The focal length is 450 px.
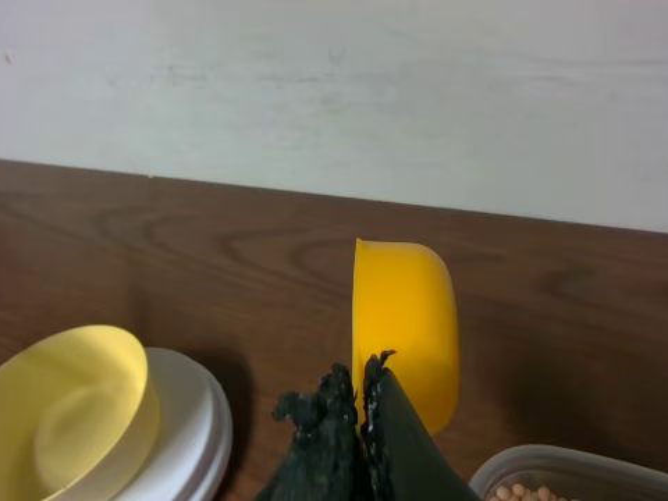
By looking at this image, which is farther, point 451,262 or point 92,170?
point 92,170

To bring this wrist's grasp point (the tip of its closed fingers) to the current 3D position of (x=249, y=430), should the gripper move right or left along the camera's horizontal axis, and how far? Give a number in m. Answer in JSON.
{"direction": "left", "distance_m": 0.062}

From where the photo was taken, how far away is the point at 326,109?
47.1 cm

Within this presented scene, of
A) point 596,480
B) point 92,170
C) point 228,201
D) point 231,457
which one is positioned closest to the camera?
point 596,480

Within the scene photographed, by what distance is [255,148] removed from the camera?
21.26 inches

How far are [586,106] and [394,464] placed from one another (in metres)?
0.41

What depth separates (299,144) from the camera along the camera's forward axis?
1.674 ft

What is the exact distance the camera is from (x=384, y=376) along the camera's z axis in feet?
0.28

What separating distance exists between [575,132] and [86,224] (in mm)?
562

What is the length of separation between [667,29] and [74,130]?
0.70m

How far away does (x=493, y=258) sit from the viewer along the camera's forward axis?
16.45 inches

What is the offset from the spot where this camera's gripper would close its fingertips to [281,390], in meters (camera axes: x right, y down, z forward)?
(-0.042, 0.072, 0.250)

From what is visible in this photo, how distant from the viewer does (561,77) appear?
0.37m

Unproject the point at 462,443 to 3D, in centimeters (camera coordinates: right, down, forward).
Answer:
(8.4, 12.6, 29.2)

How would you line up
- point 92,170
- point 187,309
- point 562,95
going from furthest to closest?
1. point 92,170
2. point 187,309
3. point 562,95

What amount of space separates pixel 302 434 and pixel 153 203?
1.872 ft

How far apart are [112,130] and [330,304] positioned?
0.42 meters

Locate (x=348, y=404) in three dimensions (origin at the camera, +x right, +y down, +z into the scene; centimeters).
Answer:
(0.3, 2.8, 8.3)

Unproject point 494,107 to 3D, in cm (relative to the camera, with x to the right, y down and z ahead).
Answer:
(14.7, -13.0, 40.7)

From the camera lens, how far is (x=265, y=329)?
15.54 inches

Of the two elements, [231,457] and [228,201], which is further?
[228,201]

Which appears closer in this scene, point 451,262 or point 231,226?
point 451,262

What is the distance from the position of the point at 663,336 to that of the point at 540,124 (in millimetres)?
202

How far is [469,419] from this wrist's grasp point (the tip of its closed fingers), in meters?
0.24

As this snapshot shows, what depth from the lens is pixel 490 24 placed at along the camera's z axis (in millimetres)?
368

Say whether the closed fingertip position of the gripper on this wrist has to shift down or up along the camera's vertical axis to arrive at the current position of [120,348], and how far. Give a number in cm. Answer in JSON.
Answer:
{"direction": "down", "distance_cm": 3.0}

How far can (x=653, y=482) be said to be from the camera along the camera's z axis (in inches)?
7.84
